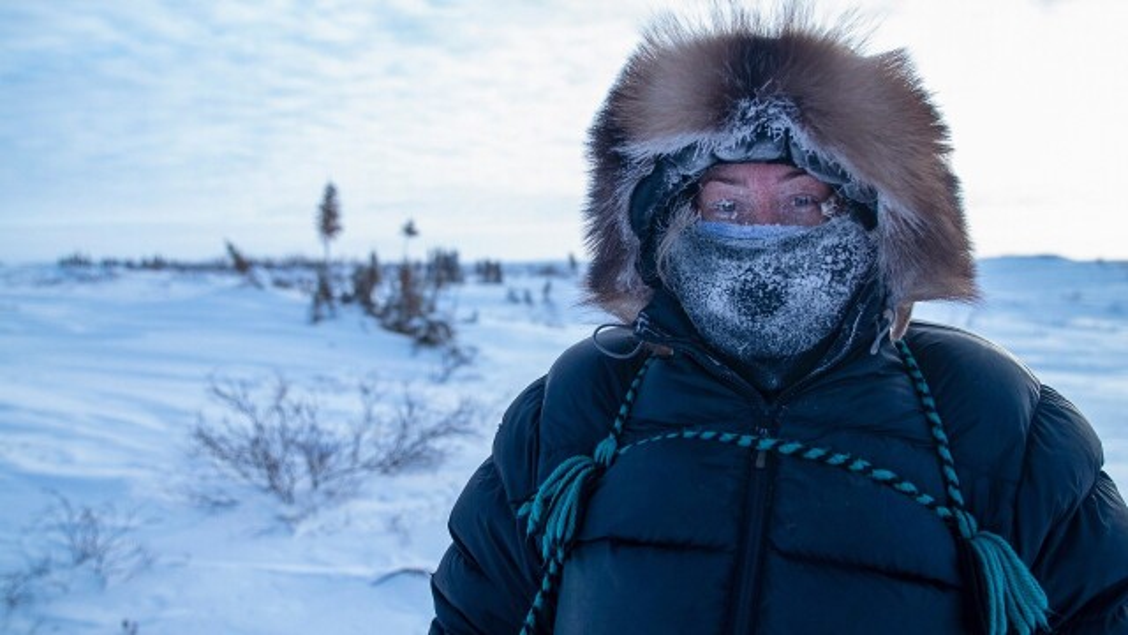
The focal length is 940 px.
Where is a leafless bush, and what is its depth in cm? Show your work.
Location: (321, 445)
Opposite edges: (191, 441), (469, 431)
Apparent span = √((469 - 191)² + (441 - 431)²) = 278 px
True span ≈ 95.0 cm
Depth = focal length · true span / apparent span = 940 · 95.0 / 278 = 321.2 cm
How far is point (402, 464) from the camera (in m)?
3.186
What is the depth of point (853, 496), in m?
1.141
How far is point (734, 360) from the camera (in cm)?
126.8
